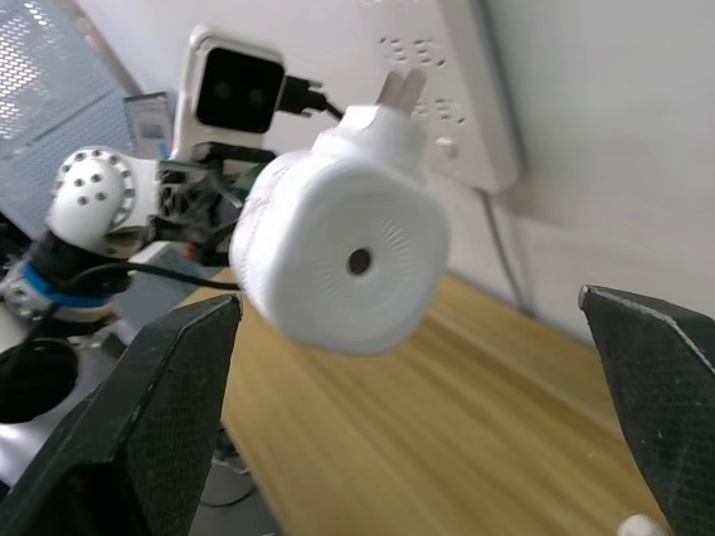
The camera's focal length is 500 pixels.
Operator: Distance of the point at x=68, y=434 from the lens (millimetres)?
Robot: Somewhere near 63 mm.
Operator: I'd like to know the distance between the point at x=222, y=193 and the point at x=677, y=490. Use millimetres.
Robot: approx 202 mm
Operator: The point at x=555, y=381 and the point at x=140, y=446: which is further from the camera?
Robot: The point at x=555, y=381 is further away.
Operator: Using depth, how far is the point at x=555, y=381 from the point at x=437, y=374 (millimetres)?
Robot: Estimated: 106 mm.
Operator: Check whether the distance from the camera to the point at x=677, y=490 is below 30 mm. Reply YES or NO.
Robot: NO.
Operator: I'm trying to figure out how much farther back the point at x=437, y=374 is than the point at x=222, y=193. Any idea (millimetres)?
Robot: Something like 229 mm.
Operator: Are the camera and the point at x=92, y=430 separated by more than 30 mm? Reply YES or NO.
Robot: YES.
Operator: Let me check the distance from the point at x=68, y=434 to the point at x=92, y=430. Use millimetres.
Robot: Somewhere around 3 mm.
